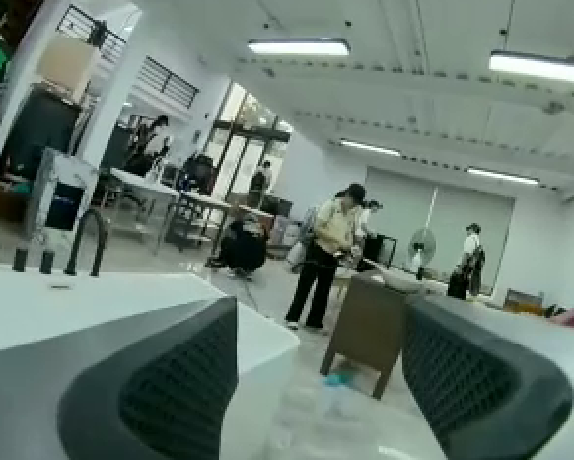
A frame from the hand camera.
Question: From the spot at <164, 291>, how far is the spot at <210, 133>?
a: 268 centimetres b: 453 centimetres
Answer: b

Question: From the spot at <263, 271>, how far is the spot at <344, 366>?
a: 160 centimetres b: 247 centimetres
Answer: b

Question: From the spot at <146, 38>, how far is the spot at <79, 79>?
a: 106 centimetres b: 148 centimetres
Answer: b

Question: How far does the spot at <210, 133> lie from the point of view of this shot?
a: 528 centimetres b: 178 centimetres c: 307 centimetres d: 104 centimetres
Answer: a

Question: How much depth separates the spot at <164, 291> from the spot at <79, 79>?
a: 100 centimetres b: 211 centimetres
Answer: b

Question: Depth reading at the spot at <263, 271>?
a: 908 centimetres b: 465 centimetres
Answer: b

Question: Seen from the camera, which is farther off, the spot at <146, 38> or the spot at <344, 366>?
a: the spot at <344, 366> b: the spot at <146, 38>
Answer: b

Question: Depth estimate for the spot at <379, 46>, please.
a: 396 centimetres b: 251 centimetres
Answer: b

